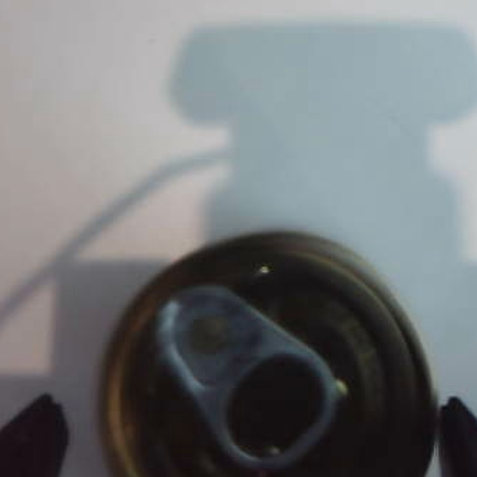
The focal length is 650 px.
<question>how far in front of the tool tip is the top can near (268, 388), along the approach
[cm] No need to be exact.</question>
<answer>1</answer>
